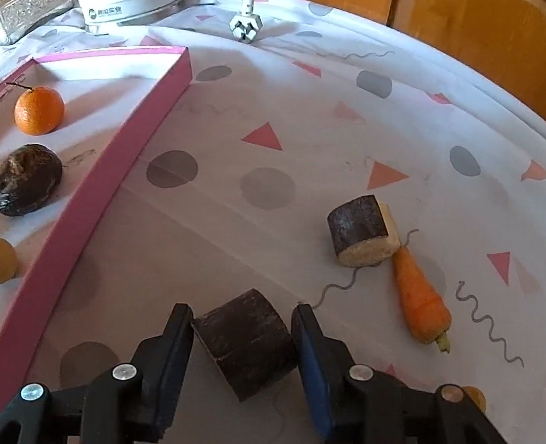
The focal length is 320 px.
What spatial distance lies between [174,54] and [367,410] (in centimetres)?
25.2

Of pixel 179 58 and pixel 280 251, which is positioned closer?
pixel 280 251

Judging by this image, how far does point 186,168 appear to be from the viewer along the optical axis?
17.6 centimetres

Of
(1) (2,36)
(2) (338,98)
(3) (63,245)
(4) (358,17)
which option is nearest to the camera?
(3) (63,245)

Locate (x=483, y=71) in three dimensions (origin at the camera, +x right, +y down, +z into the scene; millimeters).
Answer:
(250, -174, 276)

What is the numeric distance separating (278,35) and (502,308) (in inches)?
12.88

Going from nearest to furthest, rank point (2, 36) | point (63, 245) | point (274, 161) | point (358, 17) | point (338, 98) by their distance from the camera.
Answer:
point (63, 245) < point (274, 161) < point (338, 98) < point (358, 17) < point (2, 36)

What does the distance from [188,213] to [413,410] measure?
0.135m

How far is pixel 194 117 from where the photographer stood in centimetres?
20.5

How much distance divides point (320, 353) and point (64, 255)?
0.115m

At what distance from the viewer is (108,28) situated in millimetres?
317

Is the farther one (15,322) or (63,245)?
(63,245)

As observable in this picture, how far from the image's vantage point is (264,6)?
1.100ft

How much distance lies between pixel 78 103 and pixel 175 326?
0.214 metres

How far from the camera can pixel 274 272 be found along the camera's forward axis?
5.77 inches

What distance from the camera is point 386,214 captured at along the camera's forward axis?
0.140 metres

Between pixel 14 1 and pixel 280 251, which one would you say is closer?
pixel 280 251

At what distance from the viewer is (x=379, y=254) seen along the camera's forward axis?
143mm

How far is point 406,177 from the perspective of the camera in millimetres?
196

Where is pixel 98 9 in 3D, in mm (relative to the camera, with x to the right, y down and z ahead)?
(-218, -281, 294)

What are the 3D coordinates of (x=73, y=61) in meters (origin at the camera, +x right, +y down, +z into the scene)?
(-0.181, -0.153, 0.223)

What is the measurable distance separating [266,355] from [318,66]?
22.9 cm

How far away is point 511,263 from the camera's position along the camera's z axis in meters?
0.169
